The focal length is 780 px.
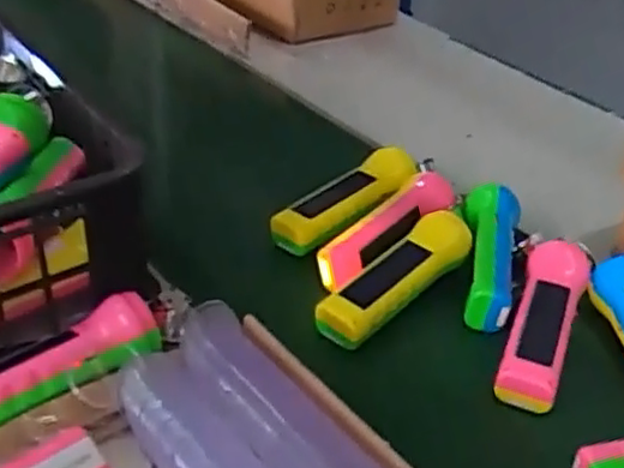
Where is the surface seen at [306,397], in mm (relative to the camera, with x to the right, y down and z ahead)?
(-2, 100, 485)

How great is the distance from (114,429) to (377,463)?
0.175m

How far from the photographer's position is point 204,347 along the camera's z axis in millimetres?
525

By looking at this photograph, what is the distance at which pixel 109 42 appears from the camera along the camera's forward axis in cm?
136.4

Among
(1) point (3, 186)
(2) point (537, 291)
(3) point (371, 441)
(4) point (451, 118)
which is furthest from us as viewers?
(4) point (451, 118)

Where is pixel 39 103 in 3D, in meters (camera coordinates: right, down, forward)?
(-0.219, -0.106, 0.645)

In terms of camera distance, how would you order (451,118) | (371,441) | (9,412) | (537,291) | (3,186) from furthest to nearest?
(451,118), (537,291), (3,186), (9,412), (371,441)

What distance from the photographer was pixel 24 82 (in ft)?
2.100

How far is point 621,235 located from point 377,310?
0.270 meters

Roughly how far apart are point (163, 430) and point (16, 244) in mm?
156

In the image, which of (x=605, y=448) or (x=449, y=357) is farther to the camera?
(x=449, y=357)

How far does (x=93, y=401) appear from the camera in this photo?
515 mm

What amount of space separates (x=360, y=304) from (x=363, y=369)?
0.079 metres

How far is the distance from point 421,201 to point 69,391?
1.086 ft

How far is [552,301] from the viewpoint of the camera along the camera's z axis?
606 millimetres

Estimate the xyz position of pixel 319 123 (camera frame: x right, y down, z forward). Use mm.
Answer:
(11, -140, 980)

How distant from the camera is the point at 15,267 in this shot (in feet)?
1.770

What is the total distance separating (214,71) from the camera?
3.661ft

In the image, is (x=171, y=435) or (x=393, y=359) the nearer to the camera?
(x=171, y=435)

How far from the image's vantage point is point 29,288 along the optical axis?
21.21 inches

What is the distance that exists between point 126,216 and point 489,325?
11.46 inches

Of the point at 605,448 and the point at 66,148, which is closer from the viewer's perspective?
the point at 605,448

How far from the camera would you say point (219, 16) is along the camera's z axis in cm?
101.1
